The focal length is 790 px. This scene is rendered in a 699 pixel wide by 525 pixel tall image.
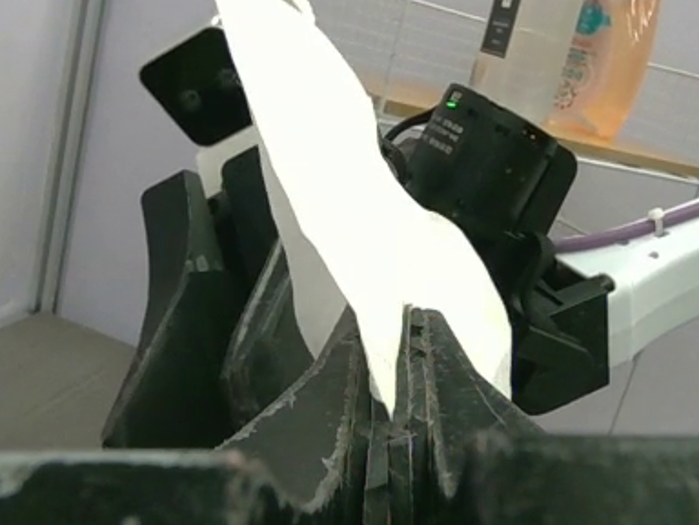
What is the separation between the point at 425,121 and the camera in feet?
1.165

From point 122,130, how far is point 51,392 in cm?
32.3

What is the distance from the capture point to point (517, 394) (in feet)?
1.180

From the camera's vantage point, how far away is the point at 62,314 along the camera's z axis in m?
1.058

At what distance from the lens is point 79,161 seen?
1.010m

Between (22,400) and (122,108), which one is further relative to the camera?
(122,108)

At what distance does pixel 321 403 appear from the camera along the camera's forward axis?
0.308ft

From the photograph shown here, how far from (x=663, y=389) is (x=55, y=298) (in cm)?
76.4

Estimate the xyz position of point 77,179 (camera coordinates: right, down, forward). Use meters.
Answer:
(-0.341, -0.106, 1.015)

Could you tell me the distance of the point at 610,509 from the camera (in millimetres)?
32

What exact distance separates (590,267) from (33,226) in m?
0.793

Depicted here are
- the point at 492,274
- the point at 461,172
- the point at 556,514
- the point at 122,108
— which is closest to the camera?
the point at 556,514

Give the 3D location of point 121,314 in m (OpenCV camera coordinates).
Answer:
(-0.287, 0.065, 1.026)

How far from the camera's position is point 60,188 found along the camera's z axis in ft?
3.308

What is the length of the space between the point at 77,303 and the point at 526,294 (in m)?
0.814

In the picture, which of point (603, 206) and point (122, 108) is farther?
point (122, 108)

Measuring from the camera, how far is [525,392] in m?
0.359

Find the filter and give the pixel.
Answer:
[343, 203]
